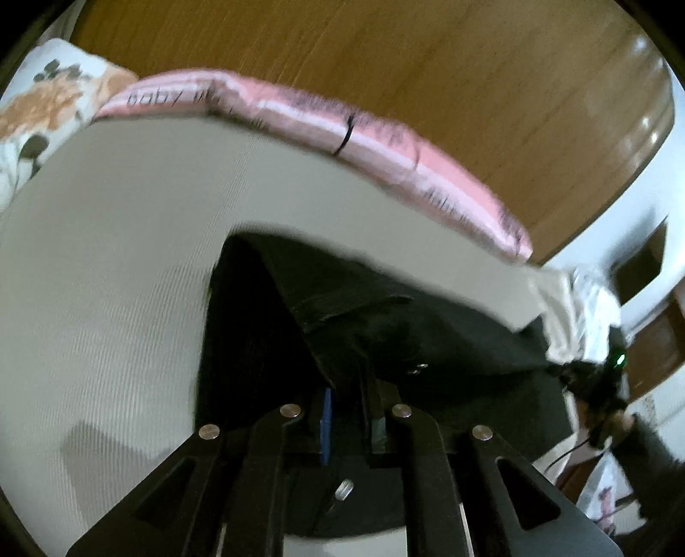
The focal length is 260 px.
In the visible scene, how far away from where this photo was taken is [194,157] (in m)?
0.274

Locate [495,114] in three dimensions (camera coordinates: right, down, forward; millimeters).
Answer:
(384, -444, 471)

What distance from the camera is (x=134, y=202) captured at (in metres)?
0.199

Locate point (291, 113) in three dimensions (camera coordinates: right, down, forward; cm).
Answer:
(-8.1, -28.0, 34.5)

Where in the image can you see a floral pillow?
(46,99)

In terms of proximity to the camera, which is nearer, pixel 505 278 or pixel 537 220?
pixel 505 278

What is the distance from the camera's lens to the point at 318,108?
36.7 cm

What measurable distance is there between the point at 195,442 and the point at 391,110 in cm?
66.5

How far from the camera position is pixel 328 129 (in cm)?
37.2

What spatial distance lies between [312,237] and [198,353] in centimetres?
18.7

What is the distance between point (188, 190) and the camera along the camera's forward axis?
9.63 inches

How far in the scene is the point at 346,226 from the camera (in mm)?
353

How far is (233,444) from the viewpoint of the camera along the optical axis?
63 mm

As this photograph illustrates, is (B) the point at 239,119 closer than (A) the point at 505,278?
Yes

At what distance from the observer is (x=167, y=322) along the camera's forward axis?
17.3 cm

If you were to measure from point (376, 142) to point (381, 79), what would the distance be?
21.3 cm

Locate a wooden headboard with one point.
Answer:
[385, 64]

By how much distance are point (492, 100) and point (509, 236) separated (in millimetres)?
374

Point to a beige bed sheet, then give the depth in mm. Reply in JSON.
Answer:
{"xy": [128, 256], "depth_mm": 175}

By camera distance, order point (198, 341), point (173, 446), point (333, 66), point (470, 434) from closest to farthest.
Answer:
point (470, 434)
point (173, 446)
point (198, 341)
point (333, 66)
